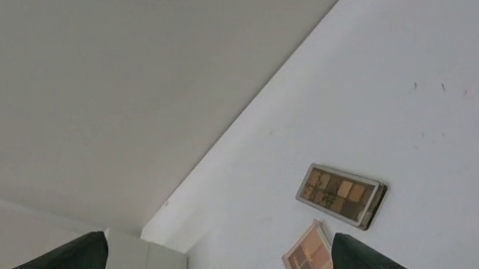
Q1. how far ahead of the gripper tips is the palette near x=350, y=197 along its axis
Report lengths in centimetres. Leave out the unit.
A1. 19.2

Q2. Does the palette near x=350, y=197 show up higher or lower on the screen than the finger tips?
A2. higher

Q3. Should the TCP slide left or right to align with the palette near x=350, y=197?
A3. right

